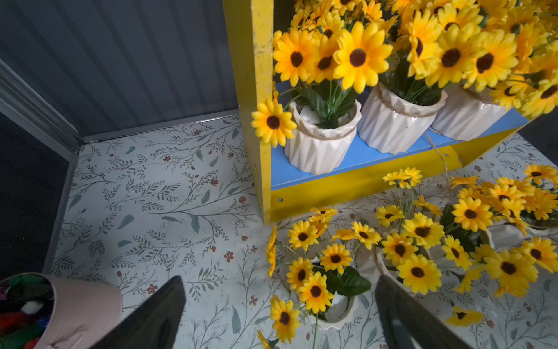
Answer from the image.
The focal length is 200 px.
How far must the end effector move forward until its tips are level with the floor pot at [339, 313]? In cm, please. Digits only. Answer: 9.2
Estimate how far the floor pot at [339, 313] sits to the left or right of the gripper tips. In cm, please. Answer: right 8.0
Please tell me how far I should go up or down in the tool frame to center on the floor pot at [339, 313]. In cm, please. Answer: down 18.5
